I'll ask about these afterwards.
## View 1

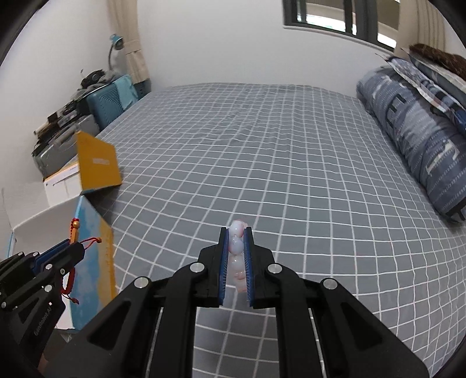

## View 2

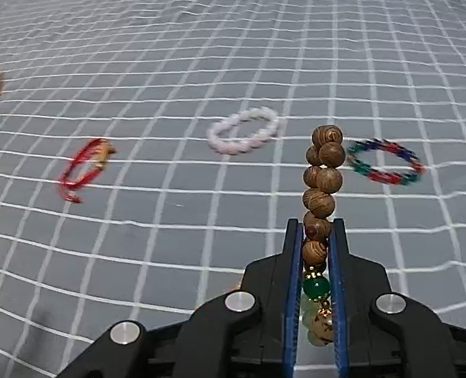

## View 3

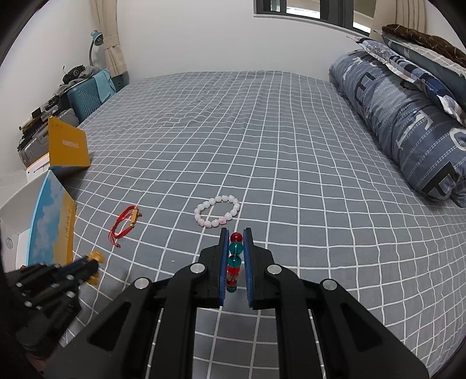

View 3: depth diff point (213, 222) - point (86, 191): -5.8 centimetres
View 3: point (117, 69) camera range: 84.0 centimetres
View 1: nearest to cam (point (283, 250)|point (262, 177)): Point (283, 250)
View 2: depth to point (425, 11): 57.5 centimetres
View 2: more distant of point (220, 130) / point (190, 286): Point (220, 130)
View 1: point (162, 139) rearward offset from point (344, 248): 35.4 centimetres
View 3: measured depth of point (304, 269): 22.5 centimetres
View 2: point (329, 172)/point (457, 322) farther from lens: Point (457, 322)
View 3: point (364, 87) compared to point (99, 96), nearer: Point (364, 87)
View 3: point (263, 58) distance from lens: 83.0 centimetres
